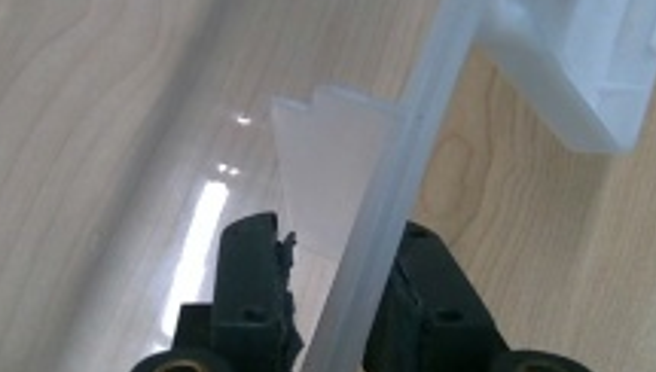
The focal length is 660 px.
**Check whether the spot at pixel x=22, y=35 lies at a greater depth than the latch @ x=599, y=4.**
yes

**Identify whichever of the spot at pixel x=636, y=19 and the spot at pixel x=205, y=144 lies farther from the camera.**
the spot at pixel x=205, y=144

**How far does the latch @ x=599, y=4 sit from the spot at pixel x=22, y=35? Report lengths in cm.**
15.9 cm

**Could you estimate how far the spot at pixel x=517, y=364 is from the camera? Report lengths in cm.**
7.5 cm

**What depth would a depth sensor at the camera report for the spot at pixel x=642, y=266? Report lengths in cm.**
18.2 cm

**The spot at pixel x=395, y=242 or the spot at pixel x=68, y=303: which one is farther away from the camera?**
the spot at pixel x=68, y=303

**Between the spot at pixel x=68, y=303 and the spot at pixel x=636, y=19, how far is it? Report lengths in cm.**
15.1 cm

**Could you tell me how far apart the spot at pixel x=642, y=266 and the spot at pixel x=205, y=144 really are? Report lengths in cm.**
12.2 cm

